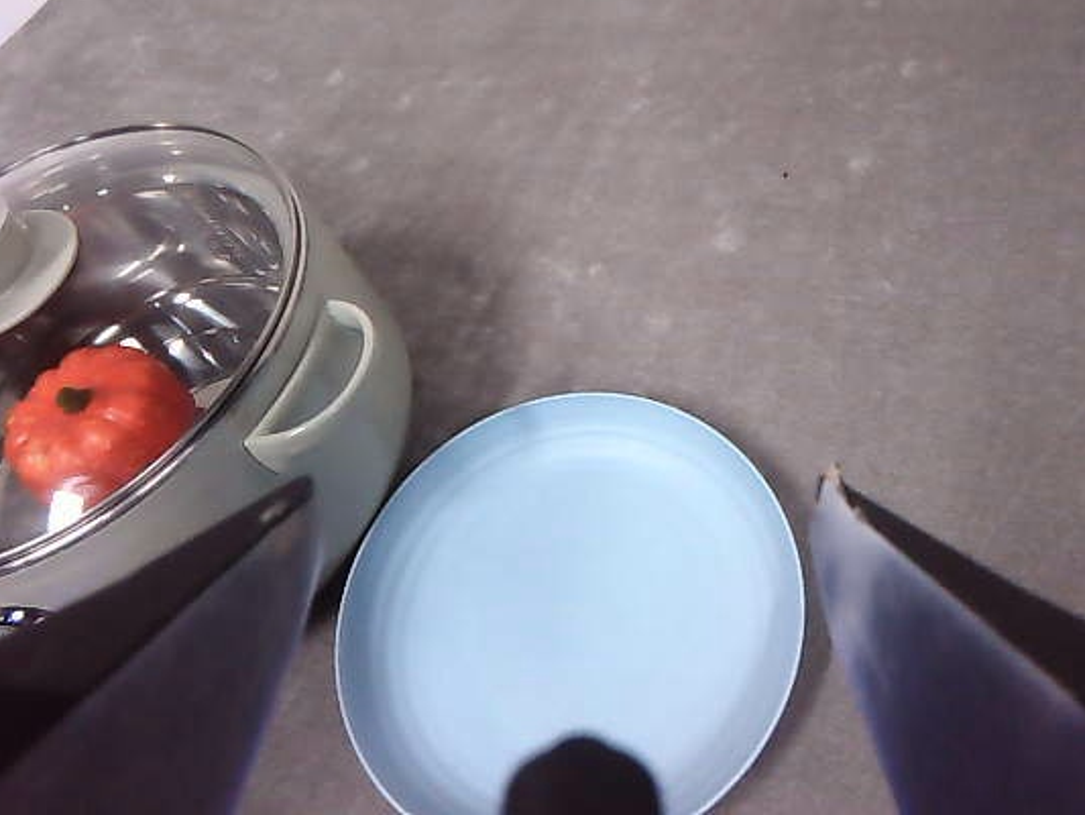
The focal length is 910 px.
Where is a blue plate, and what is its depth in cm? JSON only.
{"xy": [581, 569], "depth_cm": 41.1}
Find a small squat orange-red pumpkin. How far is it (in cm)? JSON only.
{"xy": [110, 408], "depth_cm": 40.4}
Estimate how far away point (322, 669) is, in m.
0.42
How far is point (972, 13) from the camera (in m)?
0.56
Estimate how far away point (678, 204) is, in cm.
53.5
